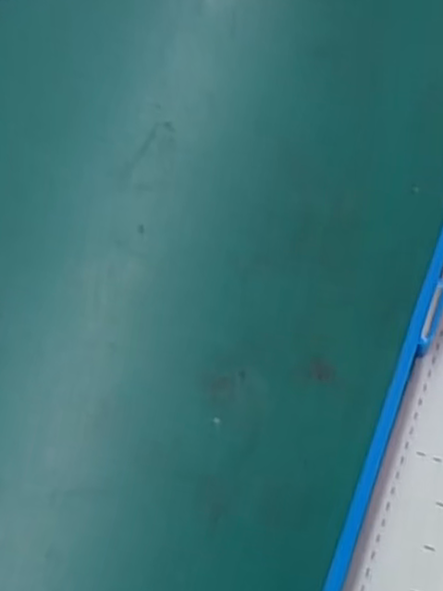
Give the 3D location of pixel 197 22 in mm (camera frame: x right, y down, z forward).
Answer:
(-7, -83, 233)

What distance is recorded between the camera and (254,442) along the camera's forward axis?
0.554 feet

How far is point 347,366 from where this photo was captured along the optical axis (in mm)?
176

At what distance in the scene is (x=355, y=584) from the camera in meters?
0.148

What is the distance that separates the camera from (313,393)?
17.3 centimetres

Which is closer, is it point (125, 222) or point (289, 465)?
point (289, 465)

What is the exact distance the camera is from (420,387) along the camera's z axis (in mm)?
168

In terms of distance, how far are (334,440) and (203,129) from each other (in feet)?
0.326

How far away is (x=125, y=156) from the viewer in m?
0.212

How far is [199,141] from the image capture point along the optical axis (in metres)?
0.213

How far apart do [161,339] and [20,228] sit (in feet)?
0.164

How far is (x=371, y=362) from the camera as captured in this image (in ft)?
0.576

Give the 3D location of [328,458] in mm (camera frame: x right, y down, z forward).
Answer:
(25, 38, 165)

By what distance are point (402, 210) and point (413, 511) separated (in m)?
0.083

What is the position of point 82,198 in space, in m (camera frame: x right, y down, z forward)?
(-0.037, -0.026, 0.205)

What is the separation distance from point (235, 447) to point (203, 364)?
2.3 cm

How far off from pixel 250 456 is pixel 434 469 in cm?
4.2

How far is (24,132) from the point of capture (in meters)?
0.218
